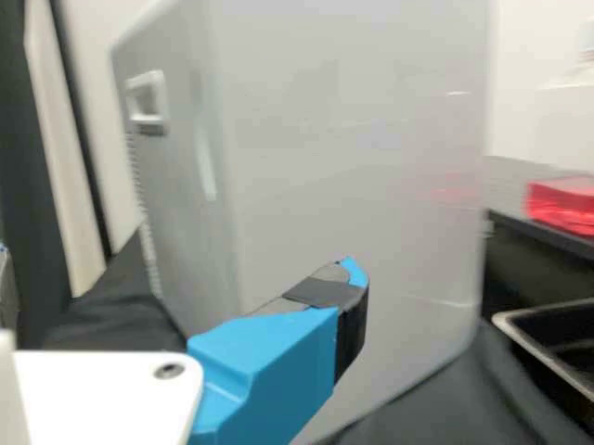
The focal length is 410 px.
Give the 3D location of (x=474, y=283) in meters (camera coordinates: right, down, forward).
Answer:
(0.180, 0.060, 0.419)

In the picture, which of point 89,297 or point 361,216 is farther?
point 89,297

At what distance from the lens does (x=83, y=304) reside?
605 millimetres

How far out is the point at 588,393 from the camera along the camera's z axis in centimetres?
32.8

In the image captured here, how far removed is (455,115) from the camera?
0.351 metres

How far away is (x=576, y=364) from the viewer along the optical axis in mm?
419

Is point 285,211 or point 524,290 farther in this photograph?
point 524,290

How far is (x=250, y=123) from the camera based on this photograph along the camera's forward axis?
267mm

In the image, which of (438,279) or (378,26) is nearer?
(378,26)

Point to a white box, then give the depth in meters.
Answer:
(326, 138), 0.291 meters

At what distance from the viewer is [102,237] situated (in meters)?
2.388

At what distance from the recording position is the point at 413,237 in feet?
1.165

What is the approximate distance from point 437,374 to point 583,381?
119mm

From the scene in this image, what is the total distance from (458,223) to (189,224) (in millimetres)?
245

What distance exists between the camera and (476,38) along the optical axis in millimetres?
346

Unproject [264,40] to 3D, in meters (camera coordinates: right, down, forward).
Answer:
(-0.019, -0.114, 0.259)

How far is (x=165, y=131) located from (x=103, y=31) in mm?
1809

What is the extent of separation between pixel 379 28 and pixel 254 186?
143 millimetres
